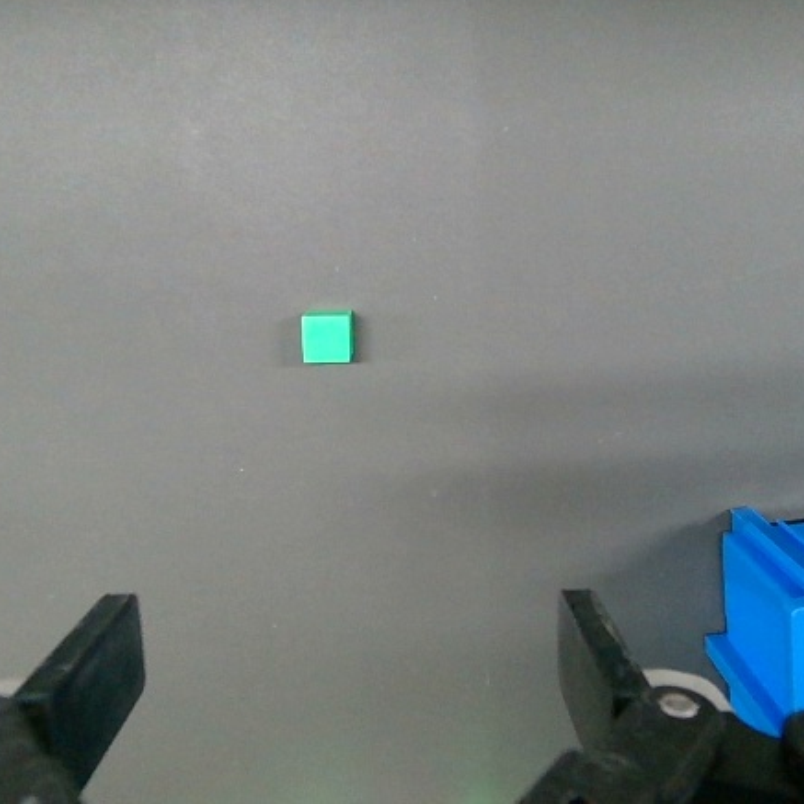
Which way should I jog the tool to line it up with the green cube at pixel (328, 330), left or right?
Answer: Left
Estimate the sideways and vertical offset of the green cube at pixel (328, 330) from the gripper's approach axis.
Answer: Left 4.2 cm, up 5.9 cm
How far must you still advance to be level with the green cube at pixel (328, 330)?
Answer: 38.0 cm
